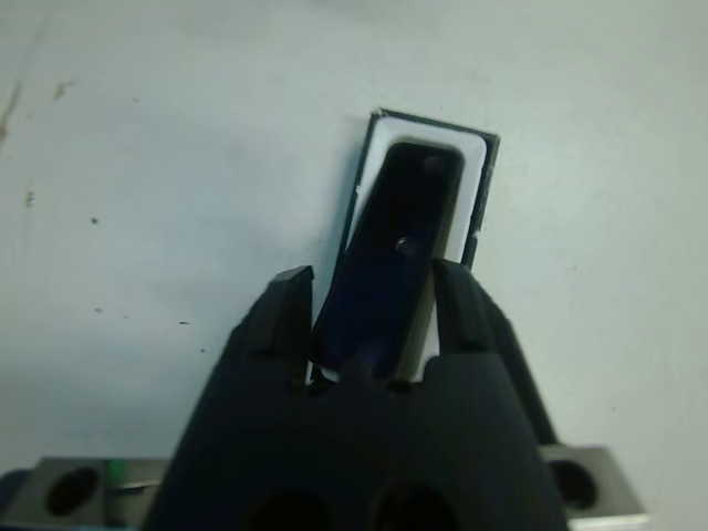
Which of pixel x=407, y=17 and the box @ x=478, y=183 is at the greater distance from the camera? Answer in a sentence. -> Of pixel x=407, y=17 and the box @ x=478, y=183, the one farther from the camera is pixel x=407, y=17.
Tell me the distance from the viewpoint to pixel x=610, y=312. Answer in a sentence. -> The z-distance from the camera to pixel x=610, y=312 is 5.8 inches.
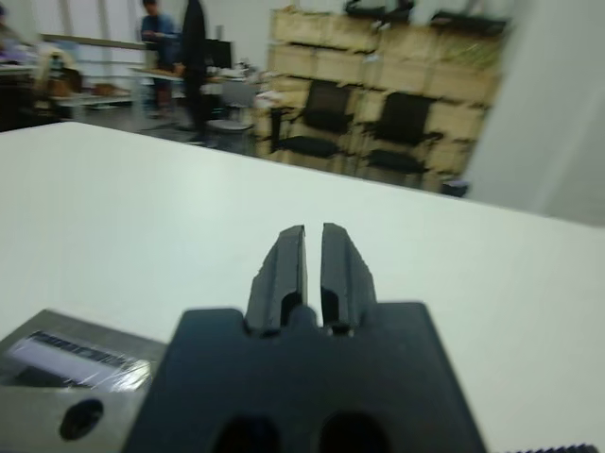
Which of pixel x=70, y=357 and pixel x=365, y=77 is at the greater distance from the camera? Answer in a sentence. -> Of pixel x=70, y=357 and pixel x=365, y=77, the one farther from the camera is pixel x=365, y=77.
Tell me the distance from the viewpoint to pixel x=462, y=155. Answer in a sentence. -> The z-distance from the camera to pixel x=462, y=155 is 95.6 inches.
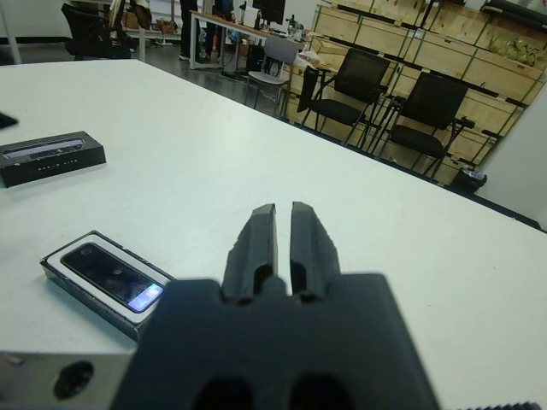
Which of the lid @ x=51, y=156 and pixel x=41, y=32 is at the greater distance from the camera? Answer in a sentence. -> Of the lid @ x=51, y=156 and pixel x=41, y=32, the one farther from the camera is pixel x=41, y=32.
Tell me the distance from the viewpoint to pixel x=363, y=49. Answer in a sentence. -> The z-distance from the camera to pixel x=363, y=49 is 92.1 inches.
